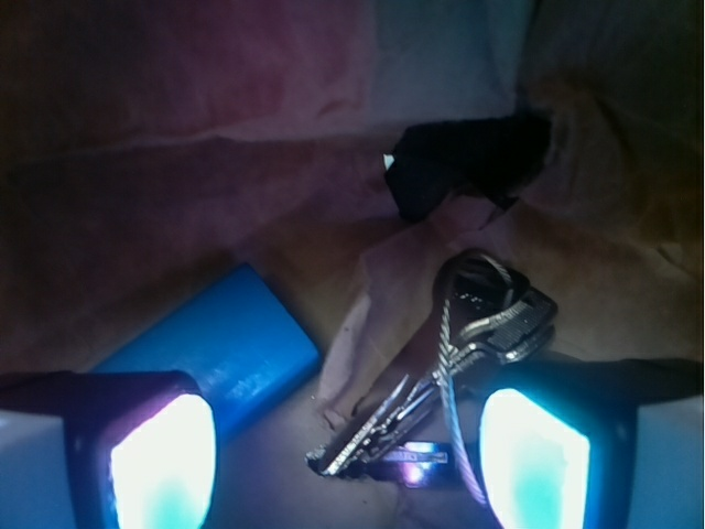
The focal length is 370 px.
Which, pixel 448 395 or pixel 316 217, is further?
pixel 316 217

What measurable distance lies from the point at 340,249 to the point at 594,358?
0.068 metres

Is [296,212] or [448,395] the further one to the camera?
[296,212]

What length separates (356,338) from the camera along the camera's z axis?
85 millimetres

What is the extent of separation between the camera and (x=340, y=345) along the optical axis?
0.273 feet

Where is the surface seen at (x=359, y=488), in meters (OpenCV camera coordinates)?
(0.005, 0.046, 0.075)

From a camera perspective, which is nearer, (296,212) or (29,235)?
(29,235)

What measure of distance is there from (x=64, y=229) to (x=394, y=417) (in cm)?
8.4

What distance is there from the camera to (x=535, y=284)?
0.296 feet

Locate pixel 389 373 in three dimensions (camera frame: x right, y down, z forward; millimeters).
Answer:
(13, 24, 84)

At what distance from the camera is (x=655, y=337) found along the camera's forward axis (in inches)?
3.07

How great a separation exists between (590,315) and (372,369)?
2.17 inches

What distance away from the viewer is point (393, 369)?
0.276 feet

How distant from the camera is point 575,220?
0.070 meters

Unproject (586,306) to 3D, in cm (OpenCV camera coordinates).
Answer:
(6.2, 0.9, 8.6)

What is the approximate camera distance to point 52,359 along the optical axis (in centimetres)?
8.5

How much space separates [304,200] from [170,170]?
3.5cm

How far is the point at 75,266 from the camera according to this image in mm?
83

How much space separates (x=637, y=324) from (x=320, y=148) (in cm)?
8.9

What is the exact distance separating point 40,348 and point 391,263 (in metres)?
0.090

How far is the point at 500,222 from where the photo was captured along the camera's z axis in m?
0.089
